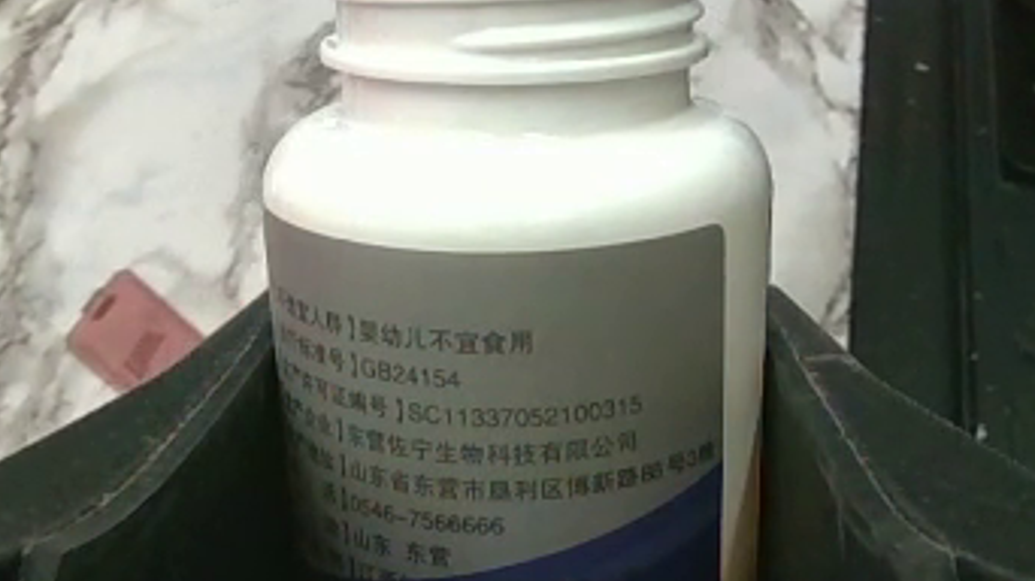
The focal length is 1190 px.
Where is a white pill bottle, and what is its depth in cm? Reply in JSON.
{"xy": [522, 231], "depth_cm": 9.6}
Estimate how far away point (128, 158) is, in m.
0.42
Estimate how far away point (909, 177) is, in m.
0.40
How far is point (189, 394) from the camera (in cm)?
10.6
